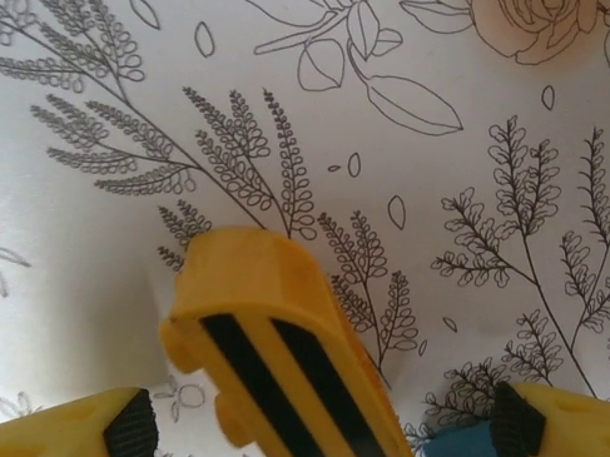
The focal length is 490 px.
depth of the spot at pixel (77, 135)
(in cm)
Roughly 8.5 cm
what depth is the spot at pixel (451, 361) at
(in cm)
Roughly 11.0 cm
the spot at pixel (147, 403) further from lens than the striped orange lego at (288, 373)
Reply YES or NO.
YES
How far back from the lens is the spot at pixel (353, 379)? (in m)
Roughly 0.070 m
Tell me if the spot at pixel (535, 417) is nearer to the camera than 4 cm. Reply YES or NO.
NO
